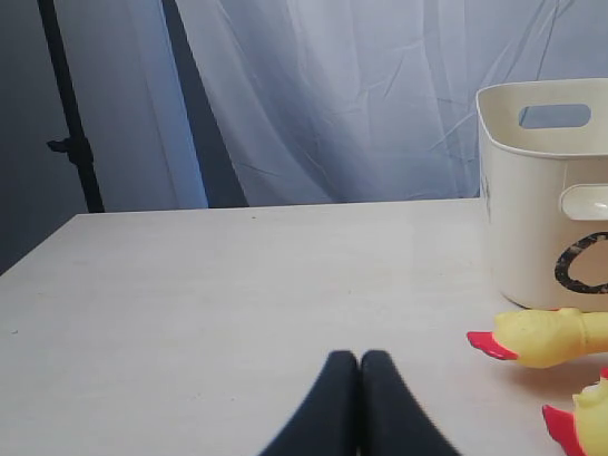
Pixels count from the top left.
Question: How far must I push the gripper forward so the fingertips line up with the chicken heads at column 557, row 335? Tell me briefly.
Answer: Something like 215 mm.

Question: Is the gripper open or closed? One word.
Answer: Closed

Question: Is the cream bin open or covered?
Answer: The cream bin is open at the top.

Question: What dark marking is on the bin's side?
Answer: A curved, speckled dark band

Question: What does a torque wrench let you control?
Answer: How tightly a bolt is turned

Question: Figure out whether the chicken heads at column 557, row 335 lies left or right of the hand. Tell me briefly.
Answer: My answer: right.

